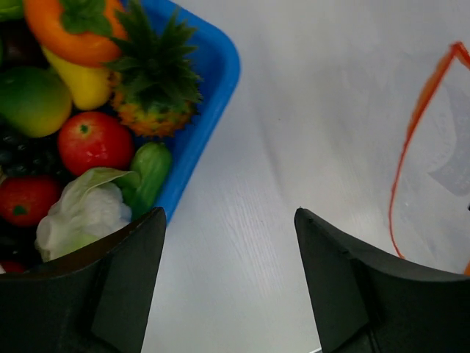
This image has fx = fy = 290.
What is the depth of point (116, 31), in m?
0.263
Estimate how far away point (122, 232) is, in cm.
10.8
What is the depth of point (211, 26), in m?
0.282
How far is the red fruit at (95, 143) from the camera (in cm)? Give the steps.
Physical size ≈ 6.2 cm
Edges: (91, 111), (98, 166)
Size in pixels = √((98 - 91)² + (166 - 111)²) = 55 px
Depth = focal length · physical size / size in pixels = 290 · 6.2 / 55 = 32.7 cm
